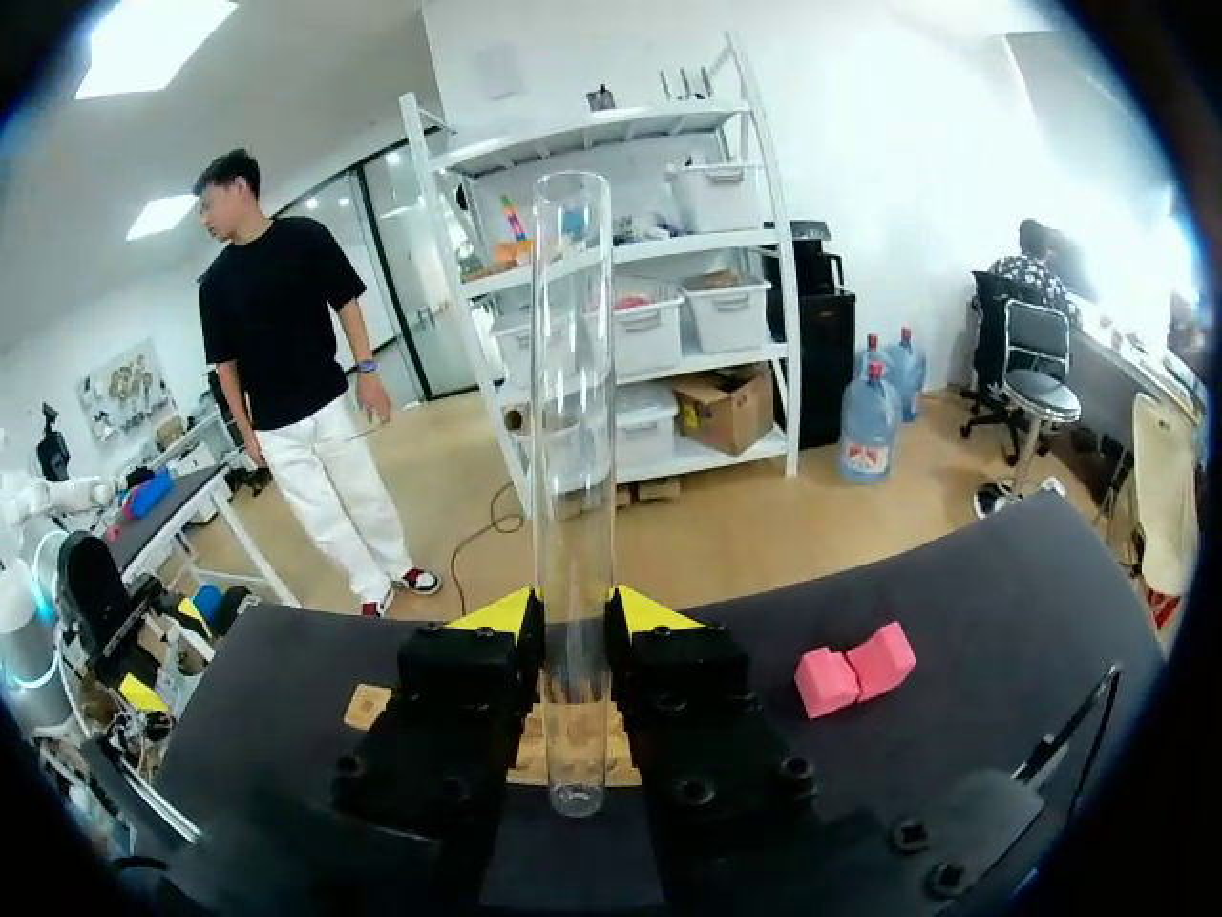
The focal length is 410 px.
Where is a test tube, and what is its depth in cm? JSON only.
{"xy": [569, 262], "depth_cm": 9.0}
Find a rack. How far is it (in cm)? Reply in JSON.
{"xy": [600, 142], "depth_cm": 131.1}
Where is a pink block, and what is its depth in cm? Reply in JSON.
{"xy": [825, 679], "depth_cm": 20.4}
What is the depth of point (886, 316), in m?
1.642
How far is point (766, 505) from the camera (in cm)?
146.6
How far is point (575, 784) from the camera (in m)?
0.091
